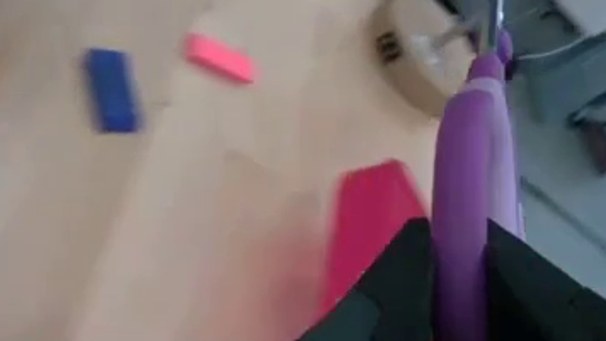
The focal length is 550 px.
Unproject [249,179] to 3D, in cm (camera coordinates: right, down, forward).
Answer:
(-3.3, 0.6, 36.6)

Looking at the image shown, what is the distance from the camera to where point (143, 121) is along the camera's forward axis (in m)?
0.34

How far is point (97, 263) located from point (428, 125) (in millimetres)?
348

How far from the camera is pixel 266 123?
1.305 feet

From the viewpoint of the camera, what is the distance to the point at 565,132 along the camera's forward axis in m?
3.16

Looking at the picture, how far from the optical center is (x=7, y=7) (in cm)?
31.3

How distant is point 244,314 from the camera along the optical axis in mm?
323

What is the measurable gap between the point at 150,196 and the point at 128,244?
1.22 inches

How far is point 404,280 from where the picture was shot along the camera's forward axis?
76mm

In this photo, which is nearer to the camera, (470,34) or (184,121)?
(184,121)

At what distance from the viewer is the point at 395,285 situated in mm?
75

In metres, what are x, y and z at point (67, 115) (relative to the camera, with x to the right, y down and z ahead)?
(-0.120, -0.029, 0.308)

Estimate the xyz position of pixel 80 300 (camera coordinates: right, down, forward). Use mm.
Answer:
(-100, 59, 274)

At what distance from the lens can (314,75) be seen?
1.490ft

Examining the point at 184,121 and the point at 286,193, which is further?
the point at 286,193

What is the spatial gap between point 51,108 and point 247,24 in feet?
0.56

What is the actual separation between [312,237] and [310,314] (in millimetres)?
52

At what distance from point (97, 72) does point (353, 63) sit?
9.43 inches

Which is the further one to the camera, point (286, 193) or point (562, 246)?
point (562, 246)

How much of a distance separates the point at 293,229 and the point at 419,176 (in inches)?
6.55

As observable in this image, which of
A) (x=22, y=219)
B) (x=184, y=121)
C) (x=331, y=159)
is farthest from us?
(x=331, y=159)

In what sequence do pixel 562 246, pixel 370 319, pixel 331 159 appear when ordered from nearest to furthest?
1. pixel 370 319
2. pixel 331 159
3. pixel 562 246

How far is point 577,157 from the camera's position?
3.14m
